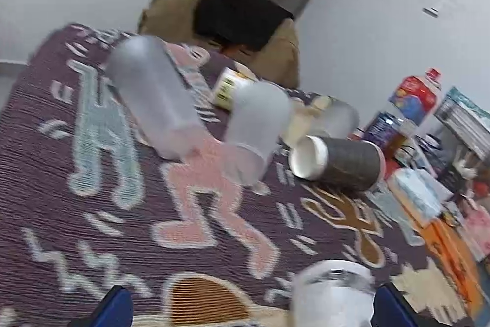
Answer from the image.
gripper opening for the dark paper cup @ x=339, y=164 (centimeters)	7.5
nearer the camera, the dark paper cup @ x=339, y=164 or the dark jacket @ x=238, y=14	dark paper cup
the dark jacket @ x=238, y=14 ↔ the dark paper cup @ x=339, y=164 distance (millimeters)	798
